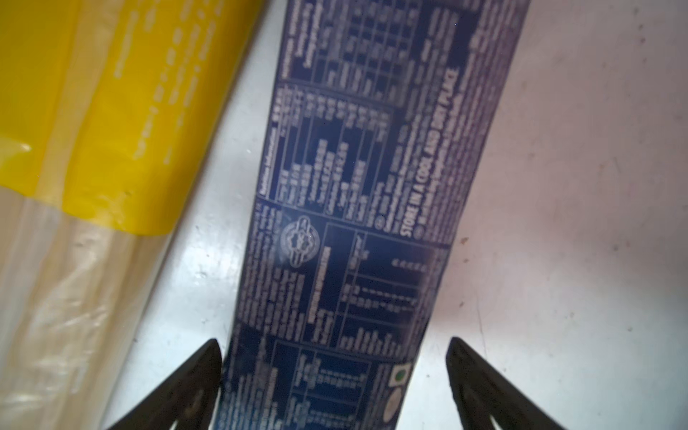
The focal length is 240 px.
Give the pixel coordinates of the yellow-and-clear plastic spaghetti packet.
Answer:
(74, 148)

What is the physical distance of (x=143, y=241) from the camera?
8.9 cm

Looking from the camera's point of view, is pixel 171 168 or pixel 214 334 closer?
pixel 171 168

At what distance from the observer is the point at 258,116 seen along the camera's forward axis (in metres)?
0.098

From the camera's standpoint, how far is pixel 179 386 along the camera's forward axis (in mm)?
71

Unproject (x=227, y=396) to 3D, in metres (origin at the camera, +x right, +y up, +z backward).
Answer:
(-0.035, -0.058, -0.081)

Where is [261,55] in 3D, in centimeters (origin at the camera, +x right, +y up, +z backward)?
(-2.7, 5.8, -9.4)

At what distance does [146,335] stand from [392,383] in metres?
0.114

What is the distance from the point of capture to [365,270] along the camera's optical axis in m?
0.072

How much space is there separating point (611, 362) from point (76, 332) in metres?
0.249

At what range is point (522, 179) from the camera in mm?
108

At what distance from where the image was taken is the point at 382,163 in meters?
0.067

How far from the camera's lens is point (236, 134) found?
0.099m

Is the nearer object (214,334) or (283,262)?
(283,262)

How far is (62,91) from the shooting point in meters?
0.071

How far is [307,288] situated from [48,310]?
0.095 metres

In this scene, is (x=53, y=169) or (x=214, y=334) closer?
(x=53, y=169)

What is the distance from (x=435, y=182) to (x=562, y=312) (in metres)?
0.116
